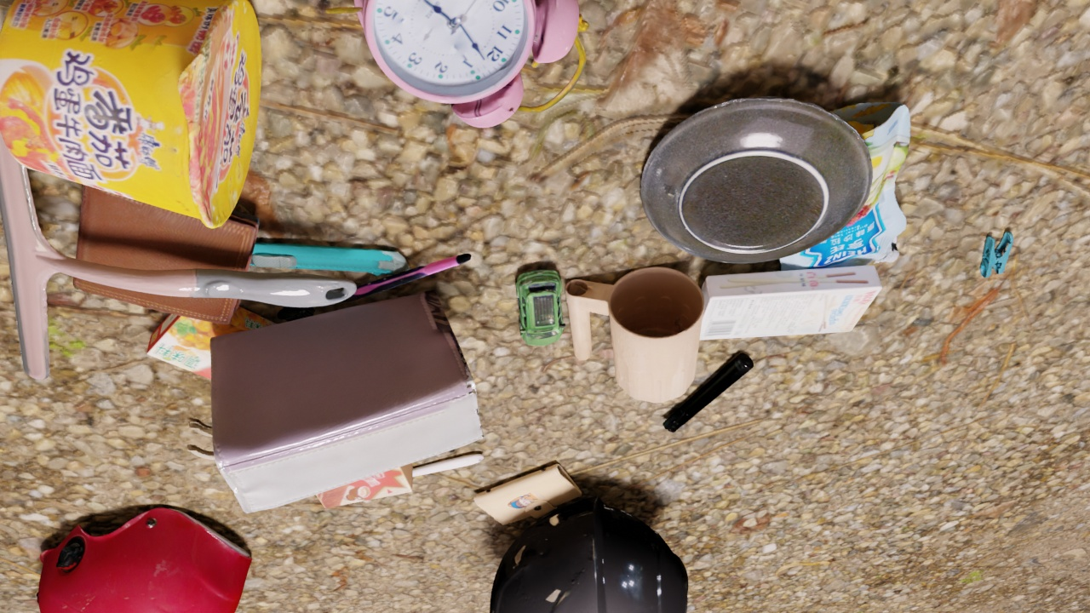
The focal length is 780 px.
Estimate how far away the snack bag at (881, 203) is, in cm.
66.3
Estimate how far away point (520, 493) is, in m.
0.95
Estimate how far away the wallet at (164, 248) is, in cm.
59.7
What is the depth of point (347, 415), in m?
0.60
